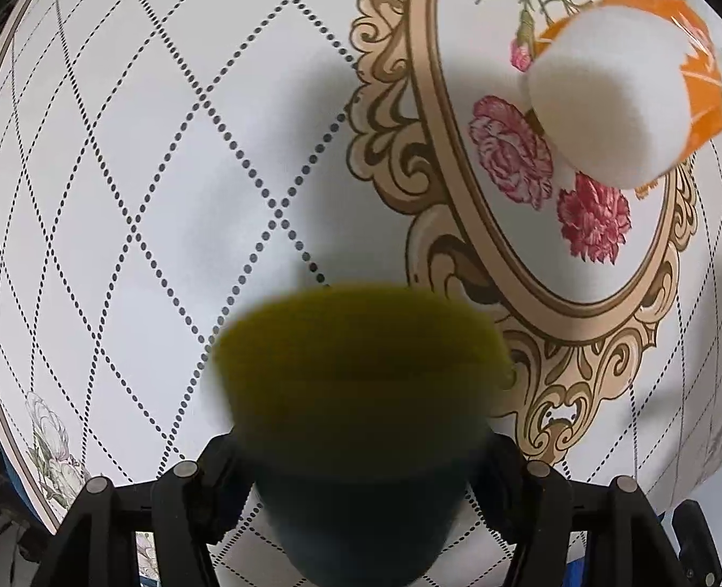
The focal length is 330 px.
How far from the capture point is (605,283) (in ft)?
0.371

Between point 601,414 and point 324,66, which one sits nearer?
point 324,66

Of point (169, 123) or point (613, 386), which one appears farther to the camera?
point (613, 386)

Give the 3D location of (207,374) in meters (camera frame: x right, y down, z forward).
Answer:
(-0.060, 0.031, 0.116)

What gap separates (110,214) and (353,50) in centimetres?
11.3

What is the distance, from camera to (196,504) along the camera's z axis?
0.199ft

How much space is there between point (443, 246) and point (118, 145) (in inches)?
5.37

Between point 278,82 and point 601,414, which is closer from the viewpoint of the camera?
point 278,82

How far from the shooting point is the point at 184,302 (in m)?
0.111

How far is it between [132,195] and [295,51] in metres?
0.082

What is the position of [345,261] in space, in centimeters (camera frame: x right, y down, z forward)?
(-0.5, -1.1, 11.0)

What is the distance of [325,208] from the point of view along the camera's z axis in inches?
4.18

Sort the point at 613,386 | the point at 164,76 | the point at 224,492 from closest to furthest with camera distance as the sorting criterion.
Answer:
the point at 224,492 → the point at 164,76 → the point at 613,386

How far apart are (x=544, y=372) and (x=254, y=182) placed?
0.135 m

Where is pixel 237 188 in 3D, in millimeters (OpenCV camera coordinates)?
(-43, -37, 104)

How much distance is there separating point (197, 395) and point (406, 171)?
0.383 feet

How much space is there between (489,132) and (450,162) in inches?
0.80

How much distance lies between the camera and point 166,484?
0.061 metres

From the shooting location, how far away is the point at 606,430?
0.128 metres

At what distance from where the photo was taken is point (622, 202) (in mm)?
107

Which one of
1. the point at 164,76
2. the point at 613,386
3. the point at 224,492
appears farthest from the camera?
the point at 613,386

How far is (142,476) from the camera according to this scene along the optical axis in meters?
0.126

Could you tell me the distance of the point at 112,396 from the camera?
0.117 meters
